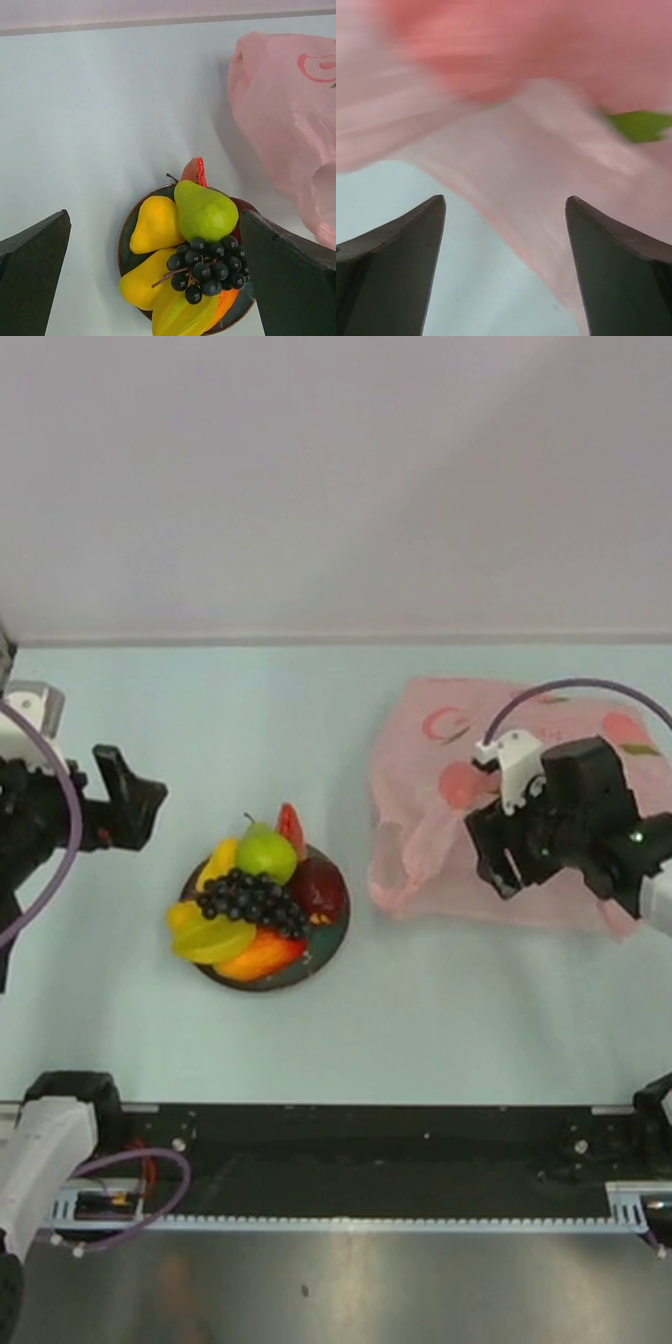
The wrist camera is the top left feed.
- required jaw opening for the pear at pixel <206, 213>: 7.3 cm
